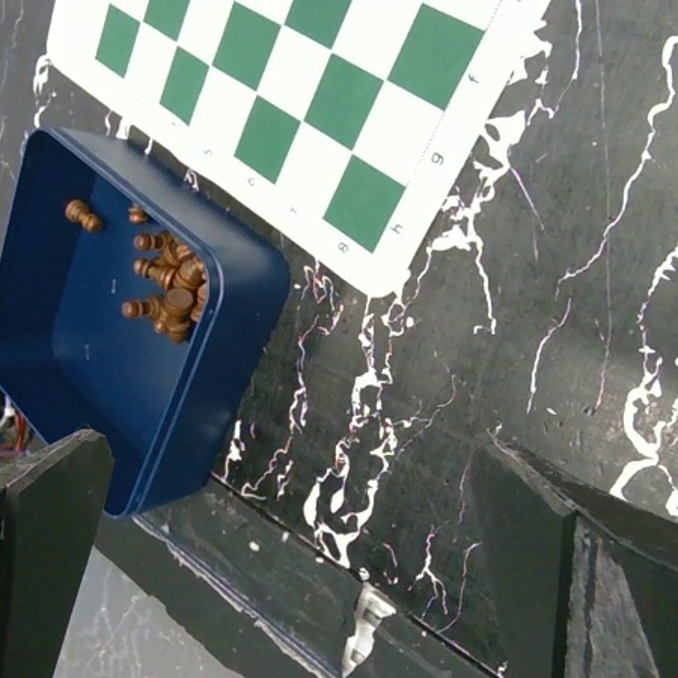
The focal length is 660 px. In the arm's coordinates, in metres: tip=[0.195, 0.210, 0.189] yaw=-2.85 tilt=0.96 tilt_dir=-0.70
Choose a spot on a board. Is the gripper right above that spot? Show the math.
Board: at (315, 98)
Going straight down, the gripper lands at: (542, 370)
Gap right in the image ≈ -0.120 m
Gap up in the image ≈ 0.134 m
Image right, in the arm's axes = (cos(yaw), sin(yaw)) = (cos(-2.85), sin(-2.85)) = (-0.958, -0.287)
Image up, in the arm's axes = (-sin(yaw), cos(yaw)) = (0.287, -0.958)
Move = gap right × image right + gap up × image up = -0.120 × (-0.958, -0.287) + 0.134 × (0.287, -0.958) = (0.153, -0.094) m
Goal = tip + move = (0.195, 0.210) + (0.153, -0.094) = (0.348, 0.116) m
Length of the move = √(0.153² + (-0.094)²) = 0.180 m
Lined up (within 0.02 m)? 0.180 ≥ 0.02, so no
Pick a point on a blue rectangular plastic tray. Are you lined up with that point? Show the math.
Blue rectangular plastic tray: at (85, 368)
Going straight down, the gripper lands at: (542, 370)
Gap right in the image ≈ -0.337 m
Gap up in the image ≈ -0.022 m
Image right, in the arm's axes = (cos(yaw), sin(yaw)) = (cos(-2.85), sin(-2.85)) = (-0.958, -0.287)
Image up, in the arm's axes = (-sin(yaw), cos(yaw)) = (0.287, -0.958)
Move = gap right × image right + gap up × image up = -0.337 × (-0.958, -0.287) + (-0.022) × (0.287, -0.958) = (0.317, 0.118) m
Goal = tip + move = (0.195, 0.210) + (0.317, 0.118) = (0.512, 0.328) m
Length of the move = √(0.317² + 0.118²) = 0.338 m
Lined up (within 0.02 m)? 0.338 ≥ 0.02, so no
